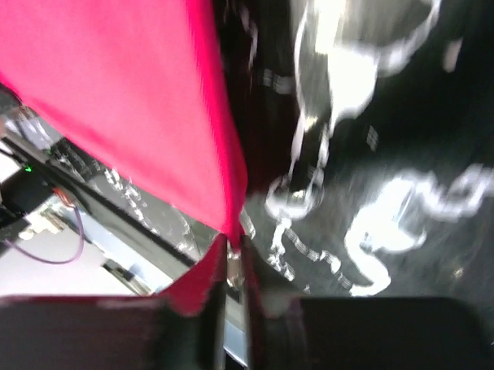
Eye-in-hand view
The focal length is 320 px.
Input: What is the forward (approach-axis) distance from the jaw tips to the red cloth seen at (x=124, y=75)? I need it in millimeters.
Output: Approximately 38 millimeters
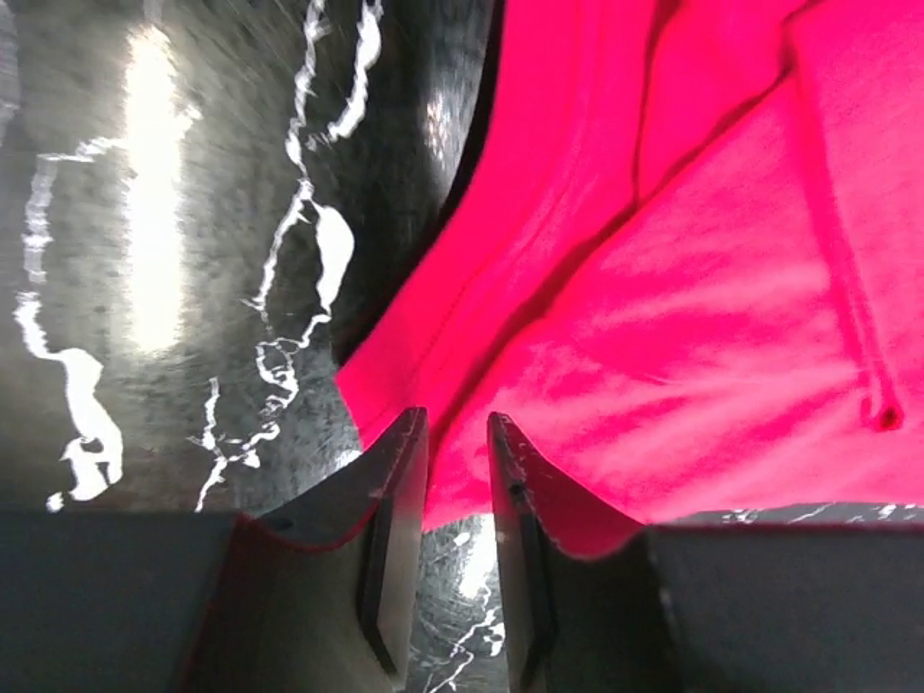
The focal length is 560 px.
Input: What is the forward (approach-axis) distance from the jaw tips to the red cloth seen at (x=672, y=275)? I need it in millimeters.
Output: Approximately 35 millimeters
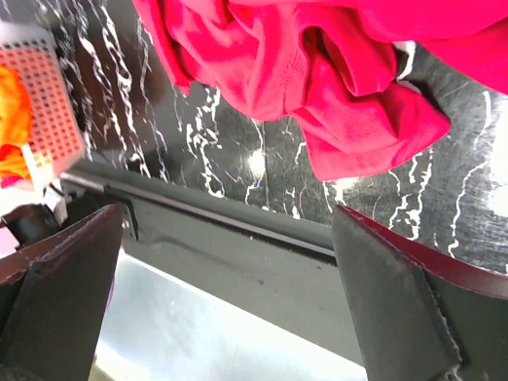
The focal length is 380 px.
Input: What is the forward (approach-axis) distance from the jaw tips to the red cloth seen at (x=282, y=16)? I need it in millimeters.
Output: Approximately 167 millimeters
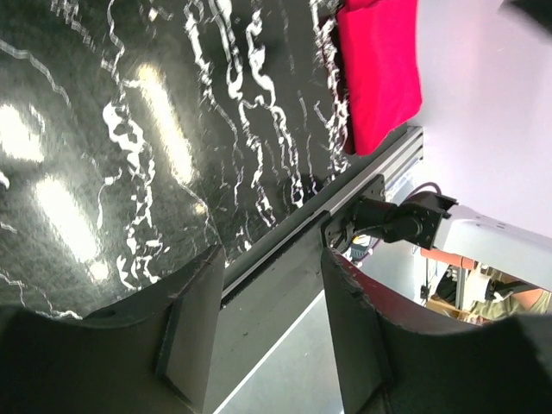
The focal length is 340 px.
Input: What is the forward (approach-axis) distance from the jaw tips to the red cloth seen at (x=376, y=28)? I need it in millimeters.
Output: Approximately 414 millimeters
